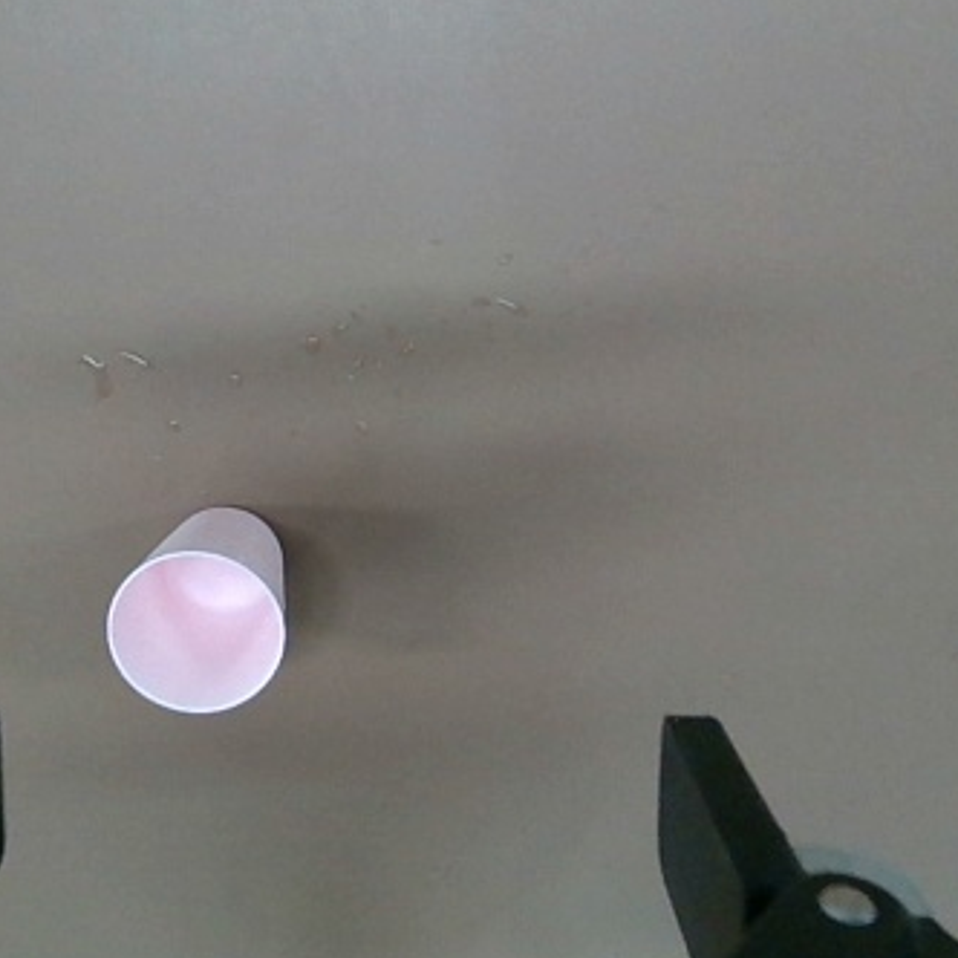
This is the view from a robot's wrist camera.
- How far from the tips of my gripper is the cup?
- It's 387 mm.
